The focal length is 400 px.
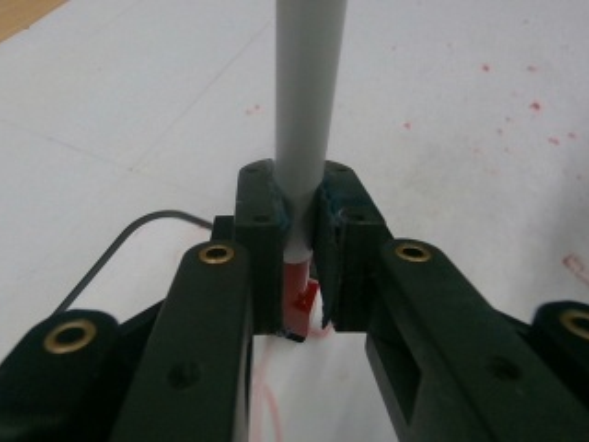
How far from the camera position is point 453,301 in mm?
66

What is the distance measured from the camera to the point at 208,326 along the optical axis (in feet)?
0.194

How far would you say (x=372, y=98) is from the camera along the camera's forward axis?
22.3 cm

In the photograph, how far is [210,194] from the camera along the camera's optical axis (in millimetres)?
179

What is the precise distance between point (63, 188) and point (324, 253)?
0.470 feet

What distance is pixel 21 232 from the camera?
16.2cm

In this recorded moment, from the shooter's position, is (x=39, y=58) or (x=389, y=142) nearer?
(x=389, y=142)

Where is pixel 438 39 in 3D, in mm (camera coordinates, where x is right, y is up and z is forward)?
(93, 117, 261)

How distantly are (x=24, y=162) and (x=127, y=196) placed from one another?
0.198 feet

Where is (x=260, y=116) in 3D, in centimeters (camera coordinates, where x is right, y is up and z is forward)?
(-1.8, 5.5, 21.2)

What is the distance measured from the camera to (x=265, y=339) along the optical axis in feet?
0.444

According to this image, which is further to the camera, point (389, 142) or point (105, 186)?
point (389, 142)

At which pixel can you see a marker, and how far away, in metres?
(304, 118), 0.085 metres

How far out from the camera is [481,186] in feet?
0.609

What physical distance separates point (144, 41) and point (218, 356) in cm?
25.8

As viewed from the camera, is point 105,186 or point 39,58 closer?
point 105,186

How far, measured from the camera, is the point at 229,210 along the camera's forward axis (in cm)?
17.3

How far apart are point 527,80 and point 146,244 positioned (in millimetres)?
228
